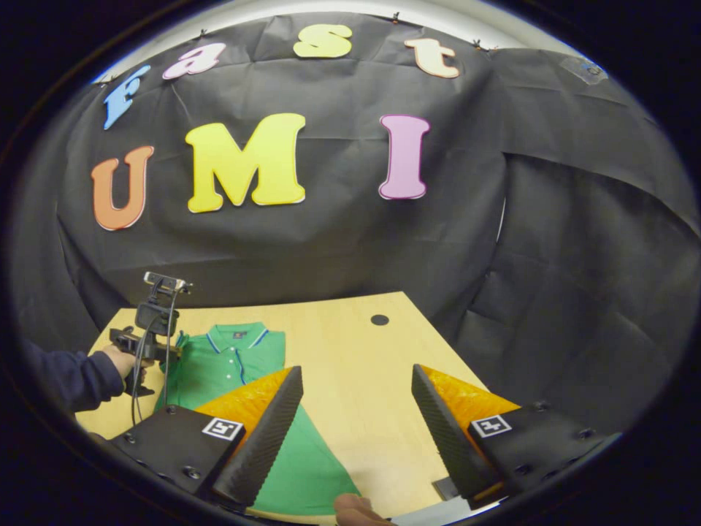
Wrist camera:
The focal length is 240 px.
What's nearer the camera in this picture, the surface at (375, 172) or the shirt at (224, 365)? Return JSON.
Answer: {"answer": "shirt at (224, 365)"}
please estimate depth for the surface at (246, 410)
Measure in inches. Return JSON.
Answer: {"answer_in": 3.3}
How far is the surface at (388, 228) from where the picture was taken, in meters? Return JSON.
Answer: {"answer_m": 0.717}
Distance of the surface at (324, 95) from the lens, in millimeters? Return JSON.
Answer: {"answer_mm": 524}
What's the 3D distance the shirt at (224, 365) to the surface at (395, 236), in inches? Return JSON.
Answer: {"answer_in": 25.2}
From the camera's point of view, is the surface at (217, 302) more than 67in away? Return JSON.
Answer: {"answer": false}
